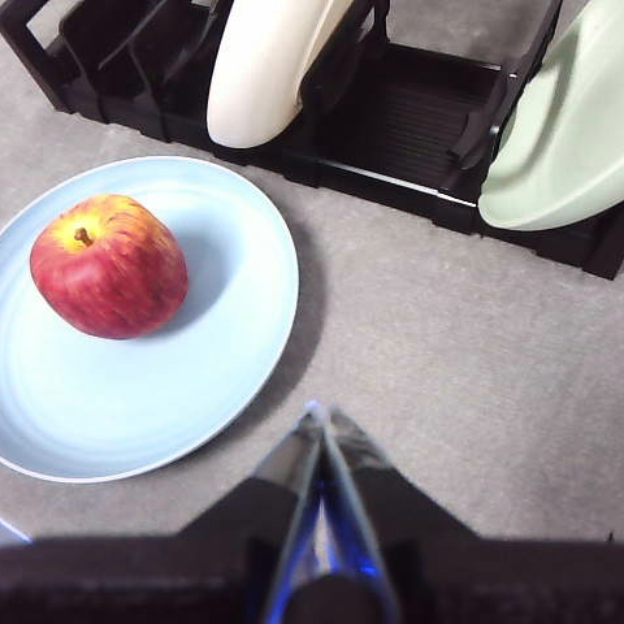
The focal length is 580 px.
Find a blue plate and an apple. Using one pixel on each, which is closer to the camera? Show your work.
Blue plate: at (63, 403), depth ≈ 31.9 cm
Apple: at (107, 263), depth ≈ 27.7 cm
Comparison: 27.7 < 31.9
Closer to the camera: apple
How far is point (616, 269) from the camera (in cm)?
30.3
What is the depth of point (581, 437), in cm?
27.7
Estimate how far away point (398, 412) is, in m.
0.296
